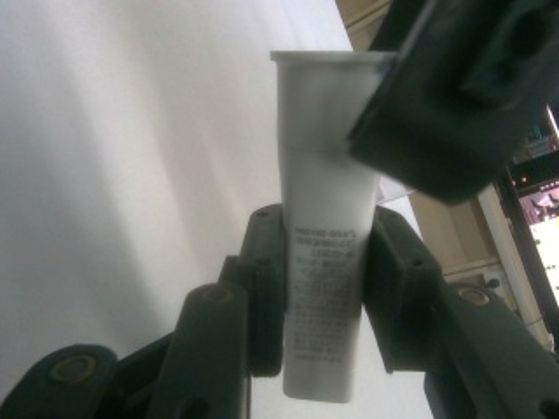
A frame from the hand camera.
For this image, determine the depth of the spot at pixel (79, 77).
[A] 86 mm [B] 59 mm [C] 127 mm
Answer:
C
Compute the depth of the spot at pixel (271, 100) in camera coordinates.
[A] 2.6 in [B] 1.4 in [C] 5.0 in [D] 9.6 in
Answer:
D
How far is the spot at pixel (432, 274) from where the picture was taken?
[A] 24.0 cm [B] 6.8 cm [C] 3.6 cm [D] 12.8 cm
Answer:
B
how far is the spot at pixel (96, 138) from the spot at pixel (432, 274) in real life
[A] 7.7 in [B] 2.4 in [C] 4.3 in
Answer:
C
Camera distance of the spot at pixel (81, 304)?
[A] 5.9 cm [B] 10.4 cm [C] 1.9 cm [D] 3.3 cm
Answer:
B
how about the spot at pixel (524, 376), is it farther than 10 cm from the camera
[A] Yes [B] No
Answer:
B
